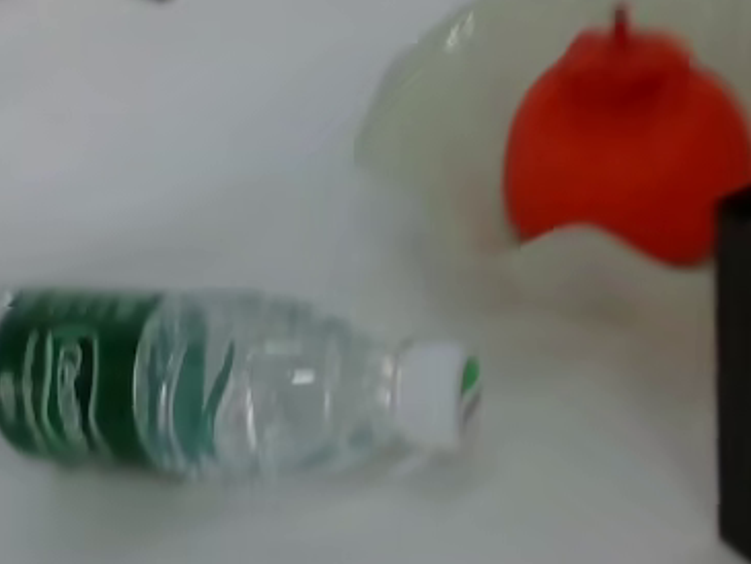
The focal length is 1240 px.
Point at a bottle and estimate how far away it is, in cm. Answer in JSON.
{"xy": [233, 385], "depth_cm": 37.1}
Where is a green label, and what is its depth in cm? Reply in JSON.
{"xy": [64, 348], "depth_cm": 38.4}
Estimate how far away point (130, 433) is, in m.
0.379
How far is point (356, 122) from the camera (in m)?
0.575
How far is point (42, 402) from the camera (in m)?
0.387
